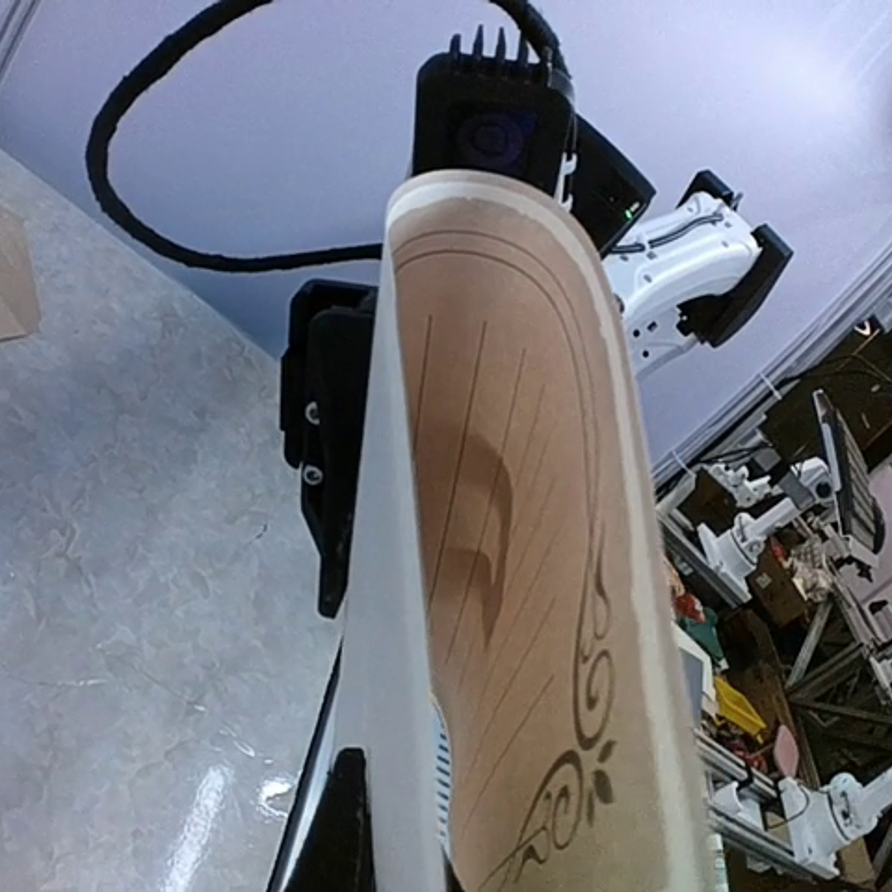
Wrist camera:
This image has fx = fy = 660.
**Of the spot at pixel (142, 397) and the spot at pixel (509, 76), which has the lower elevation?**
It's the spot at pixel (142, 397).

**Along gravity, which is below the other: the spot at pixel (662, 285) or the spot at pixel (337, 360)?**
It's the spot at pixel (337, 360).

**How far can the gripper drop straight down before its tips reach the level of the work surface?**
The tips are 28 centimeters up.

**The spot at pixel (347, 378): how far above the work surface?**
Its height is 27 centimeters.

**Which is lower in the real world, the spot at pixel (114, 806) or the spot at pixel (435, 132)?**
The spot at pixel (114, 806) is lower.

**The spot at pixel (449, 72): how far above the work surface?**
It's 36 centimeters up.

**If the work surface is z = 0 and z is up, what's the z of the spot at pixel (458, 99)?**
It's 36 centimeters up.

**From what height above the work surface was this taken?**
The camera is at 36 centimeters.

